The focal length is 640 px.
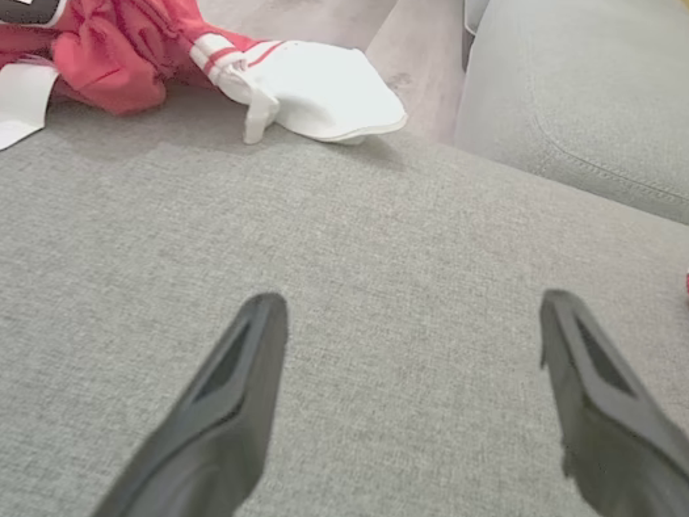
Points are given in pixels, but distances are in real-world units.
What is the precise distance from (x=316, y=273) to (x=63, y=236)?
0.096m

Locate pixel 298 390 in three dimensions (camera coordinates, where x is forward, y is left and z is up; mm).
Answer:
(214, 14, -44)

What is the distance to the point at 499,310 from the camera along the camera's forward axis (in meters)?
0.270

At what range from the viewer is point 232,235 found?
272mm

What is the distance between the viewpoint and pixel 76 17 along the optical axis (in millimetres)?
313

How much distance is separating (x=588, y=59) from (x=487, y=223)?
21.81 inches

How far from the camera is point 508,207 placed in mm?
357

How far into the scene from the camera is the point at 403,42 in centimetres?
182.8

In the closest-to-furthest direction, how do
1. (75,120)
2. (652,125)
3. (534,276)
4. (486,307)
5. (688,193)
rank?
(486,307), (534,276), (75,120), (688,193), (652,125)

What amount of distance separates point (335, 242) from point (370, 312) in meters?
0.047

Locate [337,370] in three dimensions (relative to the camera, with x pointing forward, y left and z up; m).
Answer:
(0.224, 0.002, -0.039)

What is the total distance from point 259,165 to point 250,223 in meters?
0.056

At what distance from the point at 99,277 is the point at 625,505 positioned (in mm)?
204

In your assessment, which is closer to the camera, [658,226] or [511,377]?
[511,377]

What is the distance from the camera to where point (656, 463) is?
0.230 feet

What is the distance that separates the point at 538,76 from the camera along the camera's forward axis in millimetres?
735

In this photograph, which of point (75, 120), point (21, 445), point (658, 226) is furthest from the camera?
point (658, 226)

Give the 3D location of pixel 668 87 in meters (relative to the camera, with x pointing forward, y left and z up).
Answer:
(0.735, -0.390, 0.207)

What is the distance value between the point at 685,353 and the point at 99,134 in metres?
0.292

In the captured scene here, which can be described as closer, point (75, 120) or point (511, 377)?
point (511, 377)

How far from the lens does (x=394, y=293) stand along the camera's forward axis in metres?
0.263

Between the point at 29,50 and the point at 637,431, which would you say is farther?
the point at 29,50

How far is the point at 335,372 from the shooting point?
0.223 m
